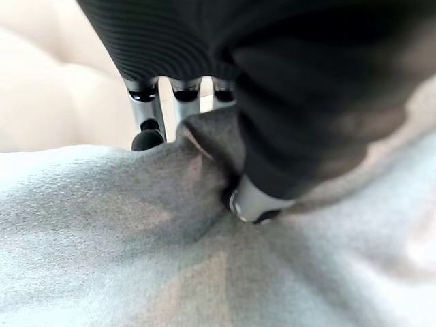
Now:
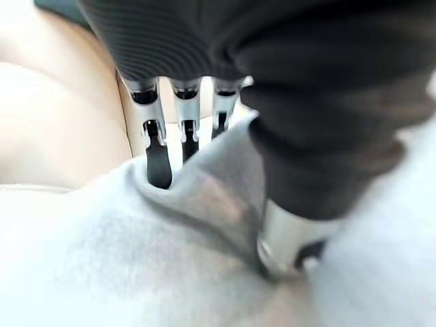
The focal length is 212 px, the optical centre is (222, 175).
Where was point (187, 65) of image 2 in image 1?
on the gripper
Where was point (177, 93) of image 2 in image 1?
on the gripper
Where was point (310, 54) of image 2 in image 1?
on the gripper
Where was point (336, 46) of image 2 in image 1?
on the gripper
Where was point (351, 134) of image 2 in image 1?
on the gripper
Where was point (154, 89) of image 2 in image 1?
on the gripper
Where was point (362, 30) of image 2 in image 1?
on the gripper
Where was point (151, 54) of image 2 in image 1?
on the gripper
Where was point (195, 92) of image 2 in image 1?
on the gripper
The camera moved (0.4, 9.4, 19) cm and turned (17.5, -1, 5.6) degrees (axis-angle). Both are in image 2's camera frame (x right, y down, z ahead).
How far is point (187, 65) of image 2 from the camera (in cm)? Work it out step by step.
Match in image 1: it moves with the camera, so can't triangulate
Depth: about 7.9 cm
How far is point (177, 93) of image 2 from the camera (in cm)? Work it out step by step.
Match in image 1: it moves with the camera, so can't triangulate
Depth: about 11.5 cm
